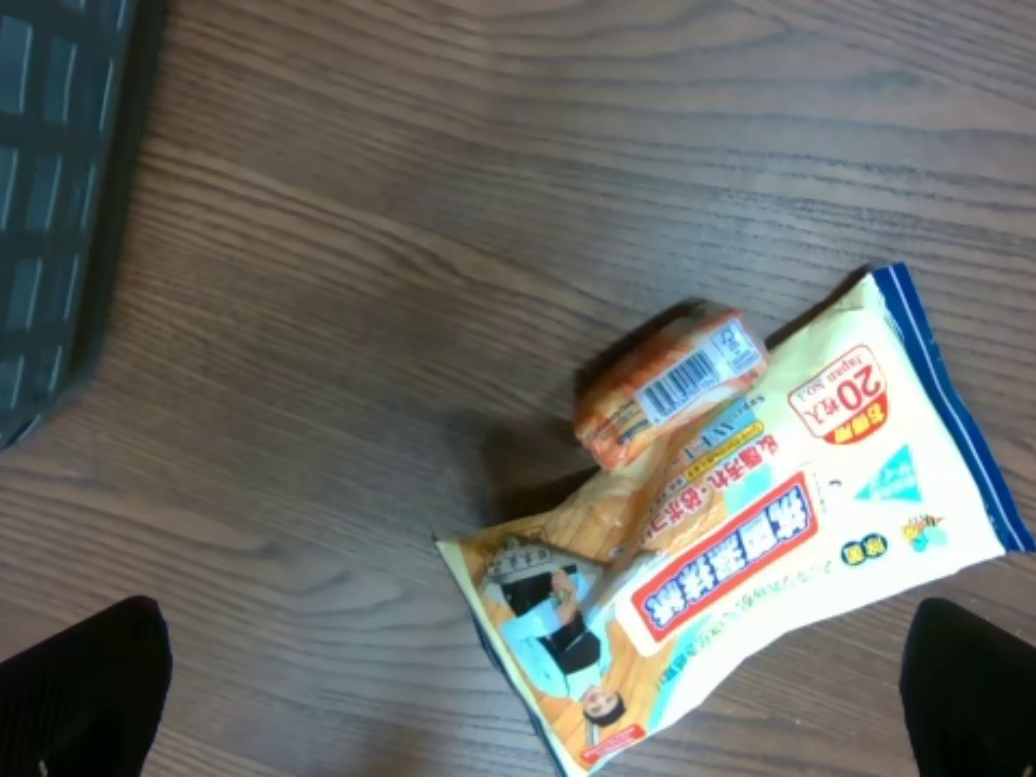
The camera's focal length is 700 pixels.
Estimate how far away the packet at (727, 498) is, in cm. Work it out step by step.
Actual size ≈ 21.5 cm
Opposite edges: (478, 624), (950, 386)
Apparent size = √((950 − 478)² + (624 − 386)²) = 529 px
Distance from the camera = focal length × actual size / apparent size = 700 × 21.5 / 529 = 28.4 cm
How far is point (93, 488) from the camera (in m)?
0.34
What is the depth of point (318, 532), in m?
0.33
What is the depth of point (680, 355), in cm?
25.2
